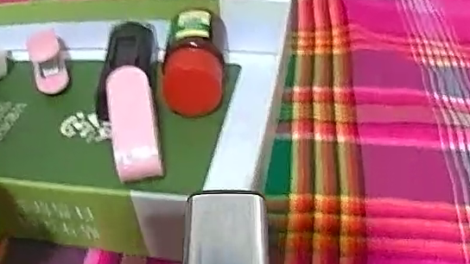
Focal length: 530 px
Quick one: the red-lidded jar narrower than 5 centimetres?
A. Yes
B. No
A

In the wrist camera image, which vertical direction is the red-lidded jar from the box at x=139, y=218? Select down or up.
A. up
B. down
A

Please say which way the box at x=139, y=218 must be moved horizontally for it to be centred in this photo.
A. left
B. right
B

